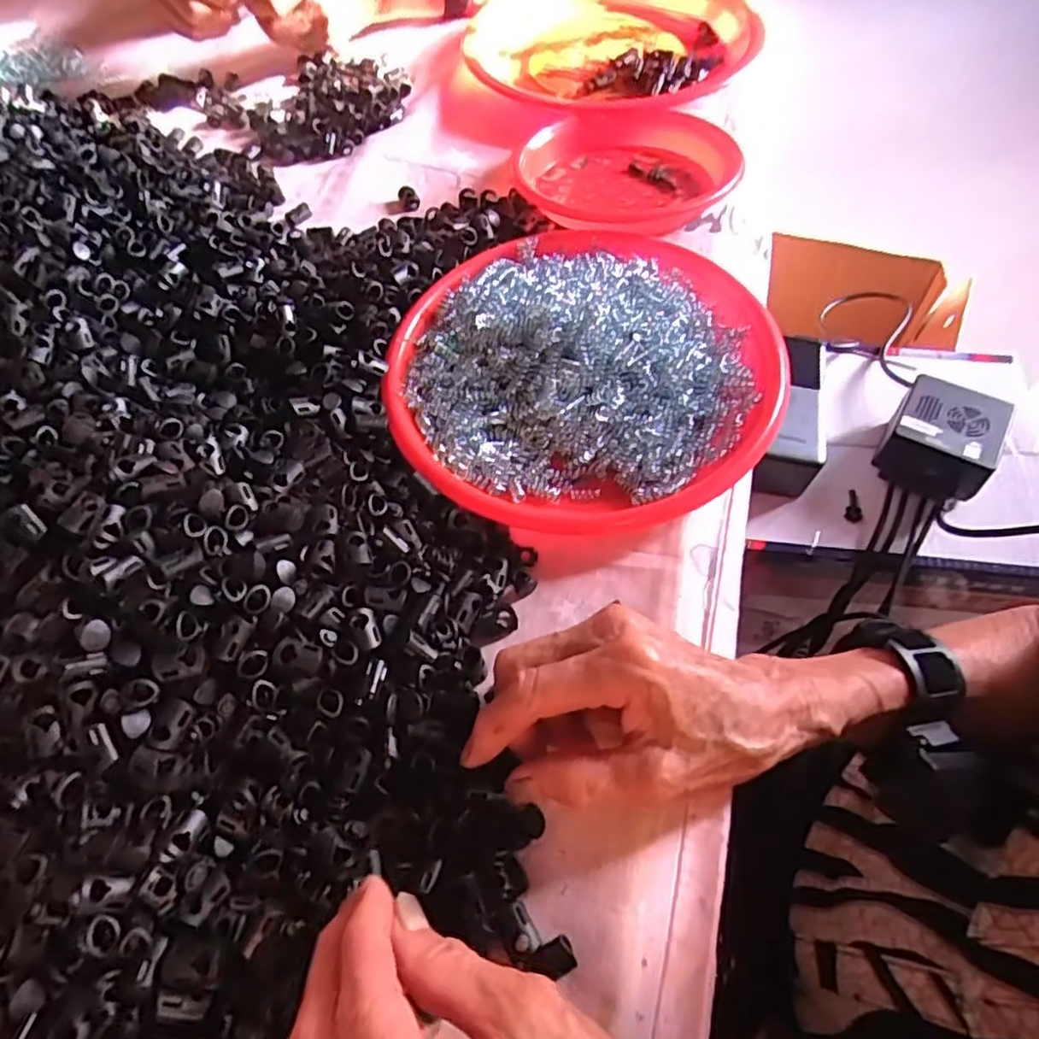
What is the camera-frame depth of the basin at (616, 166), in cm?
49.3
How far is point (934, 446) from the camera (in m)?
0.50
